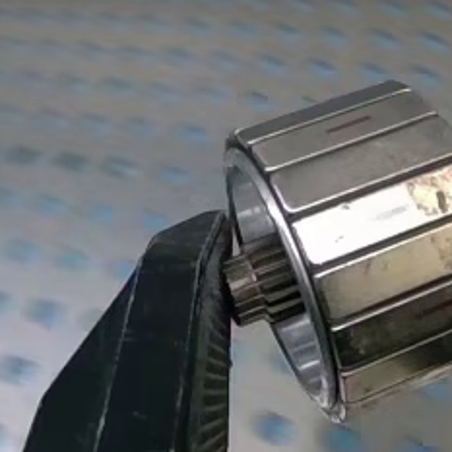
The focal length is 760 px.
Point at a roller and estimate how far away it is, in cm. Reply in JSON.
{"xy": [371, 233], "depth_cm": 8.0}
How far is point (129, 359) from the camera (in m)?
0.068
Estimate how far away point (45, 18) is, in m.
0.247
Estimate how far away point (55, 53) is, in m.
0.235
